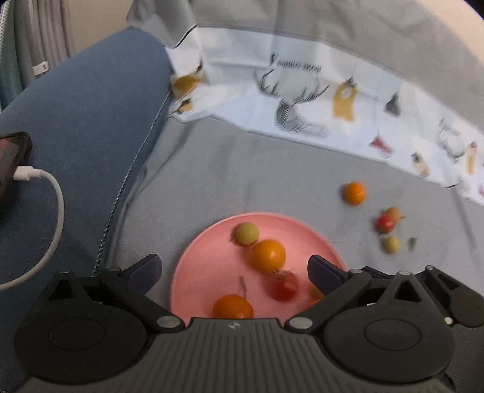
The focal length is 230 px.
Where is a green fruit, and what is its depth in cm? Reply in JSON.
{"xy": [246, 231], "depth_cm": 25.5}
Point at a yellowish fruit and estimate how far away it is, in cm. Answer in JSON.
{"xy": [390, 243], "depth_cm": 28.0}
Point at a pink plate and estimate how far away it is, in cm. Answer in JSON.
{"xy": [210, 266], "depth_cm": 23.6}
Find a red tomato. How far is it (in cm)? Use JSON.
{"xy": [283, 284], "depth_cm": 22.2}
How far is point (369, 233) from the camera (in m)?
0.305
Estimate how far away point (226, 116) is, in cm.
41.2
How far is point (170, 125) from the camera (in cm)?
37.8
